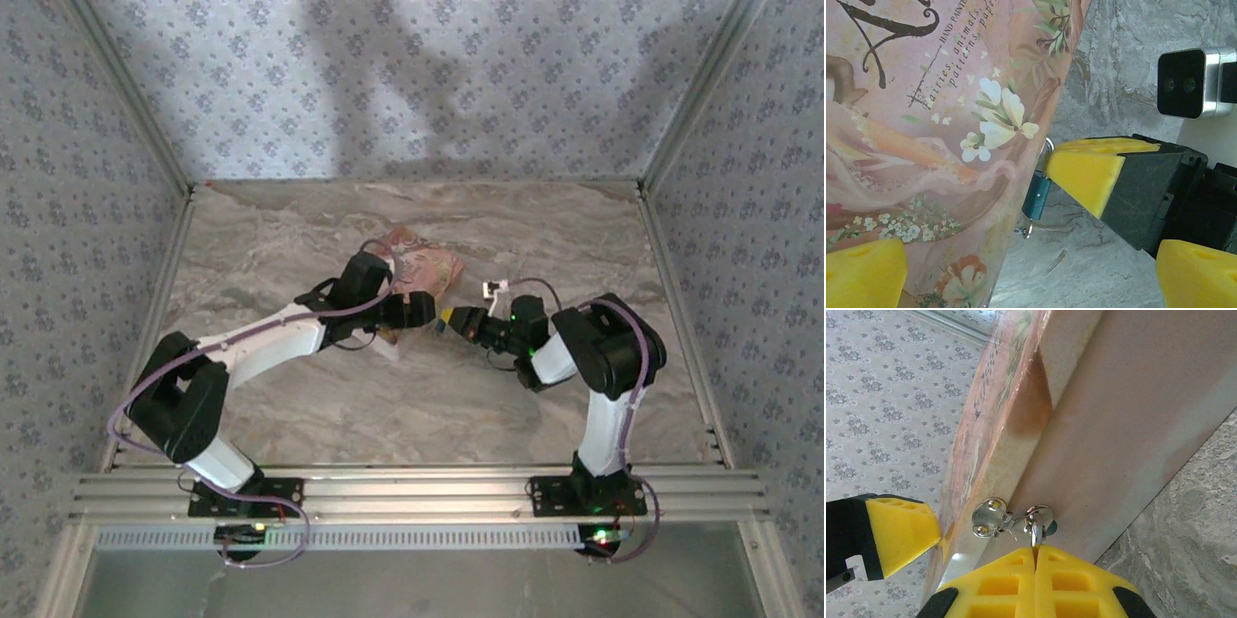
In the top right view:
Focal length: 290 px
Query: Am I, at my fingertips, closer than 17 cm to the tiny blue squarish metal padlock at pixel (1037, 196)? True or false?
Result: true
